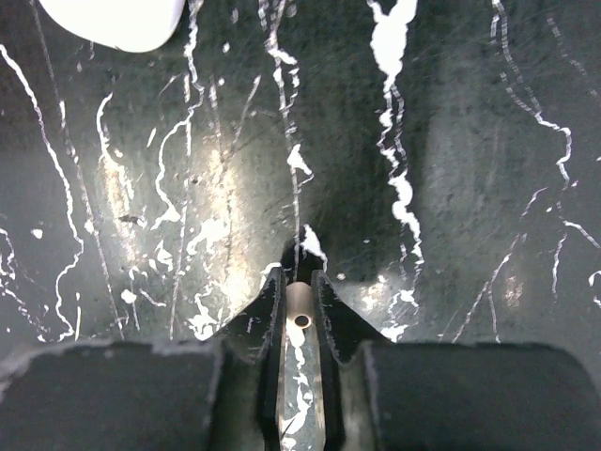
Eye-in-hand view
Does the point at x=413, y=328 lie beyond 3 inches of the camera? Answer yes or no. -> Yes
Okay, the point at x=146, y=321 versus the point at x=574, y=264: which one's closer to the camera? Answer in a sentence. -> It looks like the point at x=574, y=264 is nearer.
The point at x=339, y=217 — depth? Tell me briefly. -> 5.7 inches from the camera.
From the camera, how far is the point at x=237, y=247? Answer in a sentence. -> The camera is 6.1 inches from the point at x=237, y=247.
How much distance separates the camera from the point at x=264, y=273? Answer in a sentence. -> The camera is 6.2 inches from the point at x=264, y=273.
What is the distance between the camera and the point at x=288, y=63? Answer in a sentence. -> It's roughly 5.0 inches from the lens.
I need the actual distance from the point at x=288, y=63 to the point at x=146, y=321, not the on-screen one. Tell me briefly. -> Close to 5.2 inches.
